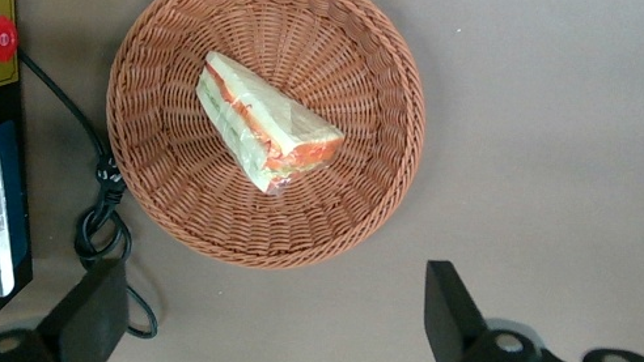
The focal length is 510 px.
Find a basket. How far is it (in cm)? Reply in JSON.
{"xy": [157, 47], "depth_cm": 47.4}
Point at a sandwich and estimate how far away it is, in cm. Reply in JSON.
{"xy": [265, 120], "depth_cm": 40.9}
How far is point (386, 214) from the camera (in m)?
0.475
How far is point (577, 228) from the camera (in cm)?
53.2
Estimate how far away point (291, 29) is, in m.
0.480
